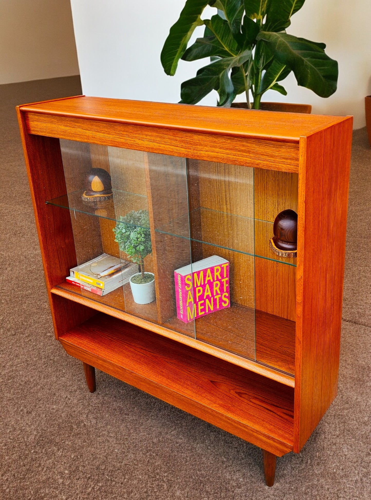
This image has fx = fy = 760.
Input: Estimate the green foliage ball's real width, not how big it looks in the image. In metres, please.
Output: Approximately 0.1 m.
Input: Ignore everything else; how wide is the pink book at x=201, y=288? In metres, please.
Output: Best guess: 0.2 m.
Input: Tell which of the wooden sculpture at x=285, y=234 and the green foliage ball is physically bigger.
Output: the green foliage ball
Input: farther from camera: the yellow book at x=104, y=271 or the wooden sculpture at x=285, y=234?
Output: That would be the yellow book.
